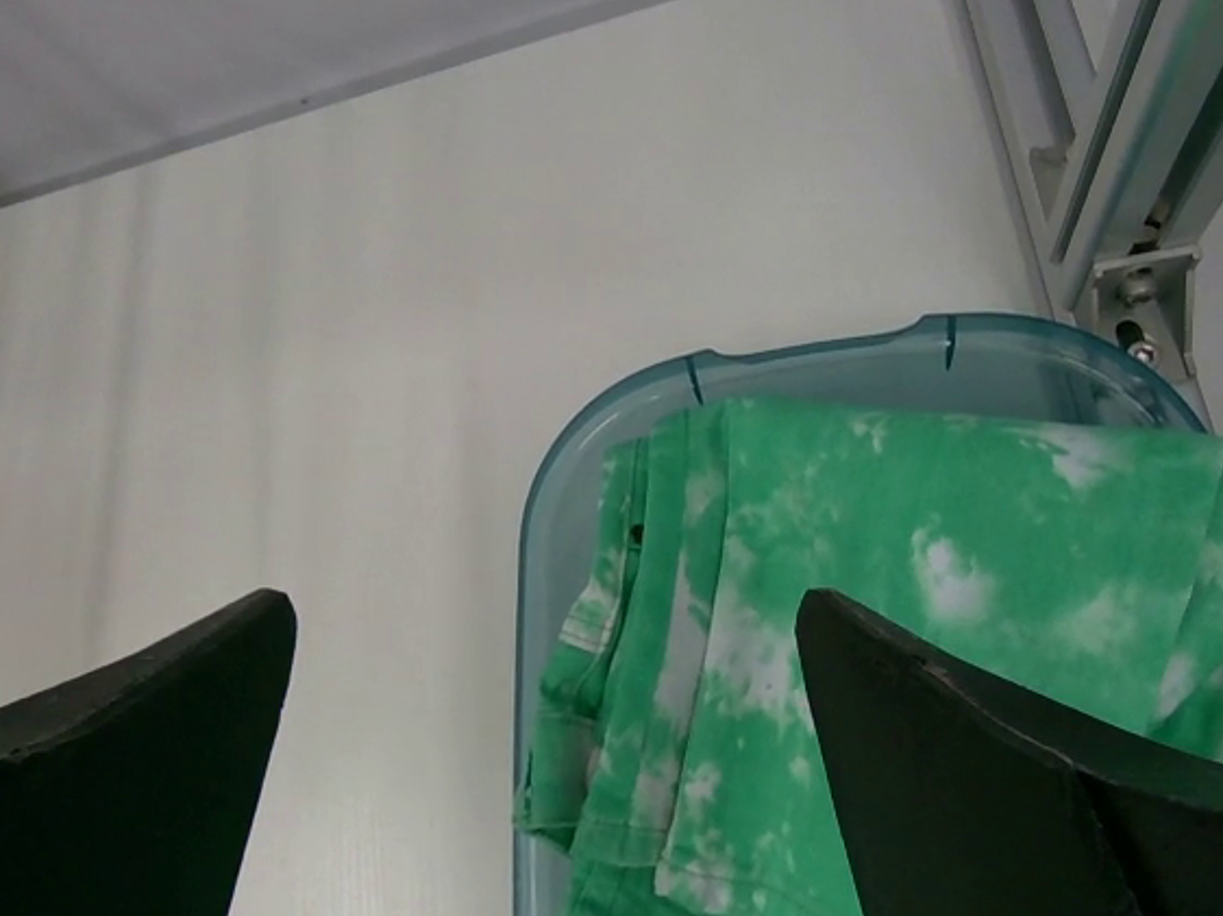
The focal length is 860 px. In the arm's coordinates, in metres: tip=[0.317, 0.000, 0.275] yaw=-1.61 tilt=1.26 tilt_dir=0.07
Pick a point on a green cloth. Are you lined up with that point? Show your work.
Green cloth: pixel (1047, 551)
Spot straight below the gripper: (715, 717)
Error right in the image ~ 0.112 m
Error up in the image ~ 0.042 m
Image right, in the arm's axes = (cos(yaw), sin(yaw)) = (cos(-1.61), sin(-1.61)) = (-0.039, -0.999)
Image up, in the arm's axes = (-sin(yaw), cos(yaw)) = (0.999, -0.039)
Move = error right * image right + error up * image up = 0.112 * (-0.039, -0.999) + 0.042 * (0.999, -0.039) = (0.038, -0.114) m
Target = tip + move = (0.317, 0.000) + (0.038, -0.114) = (0.355, -0.114) m
Length of the move = sqrt(0.038**2 + (-0.114)**2) = 0.120 m
Lined up (within 0.02 m)? 0.120 >= 0.02, so no
